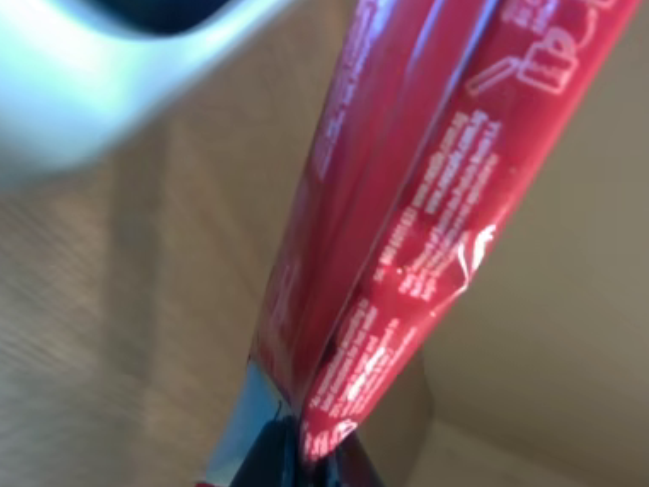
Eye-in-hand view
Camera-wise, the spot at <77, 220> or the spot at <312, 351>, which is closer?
spot at <312, 351>

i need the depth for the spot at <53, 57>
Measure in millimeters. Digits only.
124

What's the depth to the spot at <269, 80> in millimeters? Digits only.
202

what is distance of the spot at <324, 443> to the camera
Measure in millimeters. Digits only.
80

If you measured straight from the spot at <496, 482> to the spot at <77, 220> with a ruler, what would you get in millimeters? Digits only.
728

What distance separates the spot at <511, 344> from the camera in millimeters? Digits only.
462

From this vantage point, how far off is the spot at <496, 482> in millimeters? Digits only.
728

